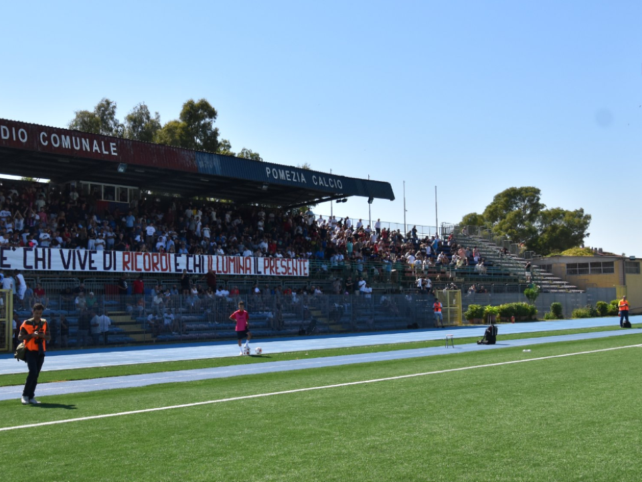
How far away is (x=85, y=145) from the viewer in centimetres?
2955

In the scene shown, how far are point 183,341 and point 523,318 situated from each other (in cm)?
2495

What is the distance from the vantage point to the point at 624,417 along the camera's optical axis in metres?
8.99

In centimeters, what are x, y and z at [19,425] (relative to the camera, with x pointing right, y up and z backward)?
(-402, -246, -937)

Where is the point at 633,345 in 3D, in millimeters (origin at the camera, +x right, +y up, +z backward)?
(9496, -3176, -22155)

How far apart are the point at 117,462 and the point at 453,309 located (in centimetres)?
3539

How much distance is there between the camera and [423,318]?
38.7 metres

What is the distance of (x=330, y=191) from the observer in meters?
39.5

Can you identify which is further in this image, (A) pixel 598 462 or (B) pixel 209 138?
(B) pixel 209 138

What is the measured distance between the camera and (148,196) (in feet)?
129

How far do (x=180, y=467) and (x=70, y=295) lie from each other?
19880mm

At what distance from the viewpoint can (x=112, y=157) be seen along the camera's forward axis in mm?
30372

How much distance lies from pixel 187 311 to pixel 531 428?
21572 mm

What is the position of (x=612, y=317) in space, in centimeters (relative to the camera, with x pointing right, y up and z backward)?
(2015, -529, -5040)

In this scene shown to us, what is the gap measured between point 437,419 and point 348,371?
745 cm

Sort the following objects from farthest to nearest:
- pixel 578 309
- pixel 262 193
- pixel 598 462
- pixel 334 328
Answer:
pixel 578 309 → pixel 262 193 → pixel 334 328 → pixel 598 462

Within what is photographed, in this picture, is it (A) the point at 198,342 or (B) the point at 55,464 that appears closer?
(B) the point at 55,464

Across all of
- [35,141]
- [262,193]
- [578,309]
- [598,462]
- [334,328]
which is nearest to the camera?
[598,462]

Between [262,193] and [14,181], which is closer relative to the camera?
[14,181]

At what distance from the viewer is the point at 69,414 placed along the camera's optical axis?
10287 mm

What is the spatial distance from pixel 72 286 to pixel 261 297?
25.7 ft

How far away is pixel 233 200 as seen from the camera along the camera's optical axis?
43123mm

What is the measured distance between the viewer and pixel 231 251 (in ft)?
116
